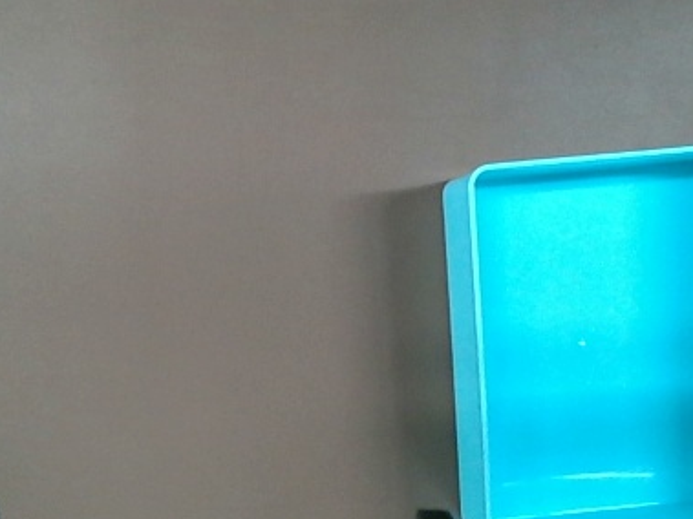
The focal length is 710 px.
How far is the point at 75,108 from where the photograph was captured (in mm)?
548

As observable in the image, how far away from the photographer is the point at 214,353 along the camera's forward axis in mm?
584

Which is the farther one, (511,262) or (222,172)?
(511,262)

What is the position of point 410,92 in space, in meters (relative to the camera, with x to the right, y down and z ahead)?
(0.050, -0.136, 0.587)

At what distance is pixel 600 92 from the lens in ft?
2.000

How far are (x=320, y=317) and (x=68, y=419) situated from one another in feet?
0.753

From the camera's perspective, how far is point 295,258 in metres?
0.586

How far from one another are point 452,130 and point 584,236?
143 millimetres

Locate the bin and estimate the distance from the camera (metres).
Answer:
(622, 353), 0.635 metres

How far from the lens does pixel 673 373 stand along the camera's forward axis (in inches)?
25.35

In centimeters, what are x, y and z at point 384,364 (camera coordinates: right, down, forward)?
(3.1, 8.9, 60.5)

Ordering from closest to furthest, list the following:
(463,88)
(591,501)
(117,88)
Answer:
(117,88) < (463,88) < (591,501)

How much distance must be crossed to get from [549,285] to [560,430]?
12.7 cm

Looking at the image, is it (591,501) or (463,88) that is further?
(591,501)

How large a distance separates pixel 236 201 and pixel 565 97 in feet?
0.930

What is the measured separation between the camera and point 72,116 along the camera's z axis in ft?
1.800

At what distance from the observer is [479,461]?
53.9 centimetres

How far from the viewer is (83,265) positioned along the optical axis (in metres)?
0.561
